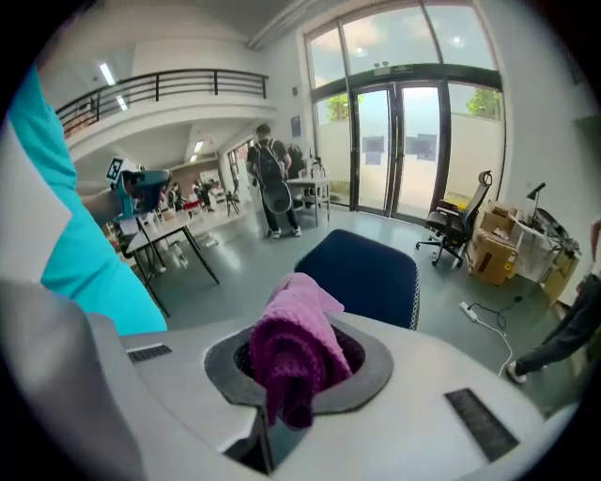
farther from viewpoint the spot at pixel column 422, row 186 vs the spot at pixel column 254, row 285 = The spot at pixel column 422, row 186
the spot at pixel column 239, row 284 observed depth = 1.40 meters
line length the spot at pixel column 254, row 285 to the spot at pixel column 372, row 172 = 2.78 meters
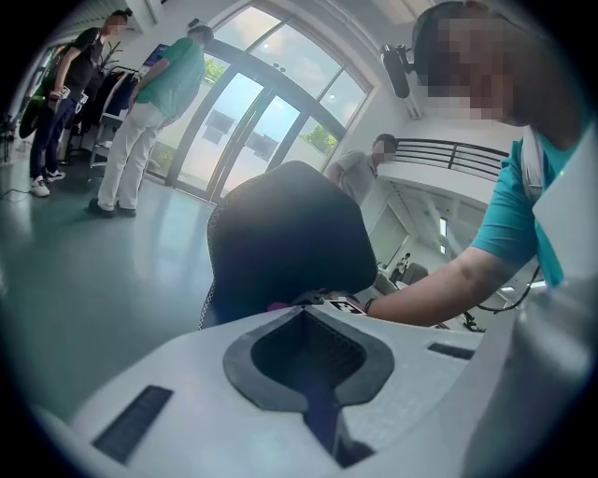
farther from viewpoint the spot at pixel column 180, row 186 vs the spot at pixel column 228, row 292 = The spot at pixel column 180, row 186
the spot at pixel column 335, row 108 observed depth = 2.46 meters
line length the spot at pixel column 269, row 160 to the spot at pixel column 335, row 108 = 1.97 meters
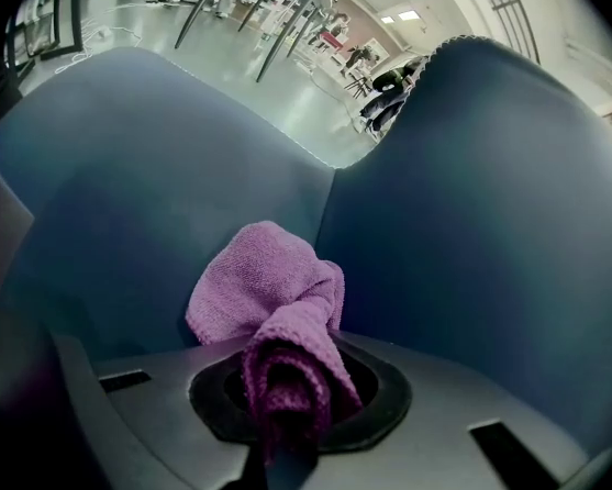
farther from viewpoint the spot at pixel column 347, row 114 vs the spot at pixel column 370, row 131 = The spot at pixel column 370, row 131
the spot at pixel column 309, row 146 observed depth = 0.97 meters
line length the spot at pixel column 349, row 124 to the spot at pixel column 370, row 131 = 0.58 meters
